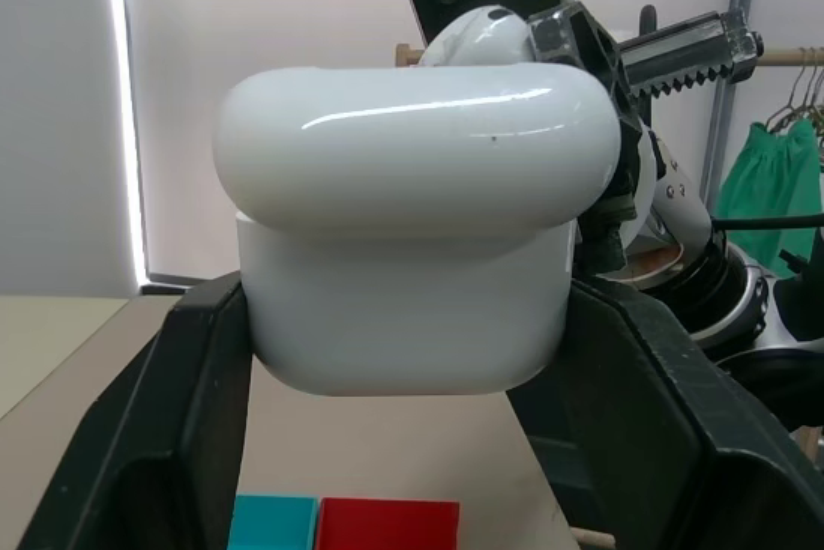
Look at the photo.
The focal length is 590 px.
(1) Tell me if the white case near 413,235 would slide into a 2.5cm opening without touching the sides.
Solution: Nope
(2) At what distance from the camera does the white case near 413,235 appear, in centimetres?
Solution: 8.1cm
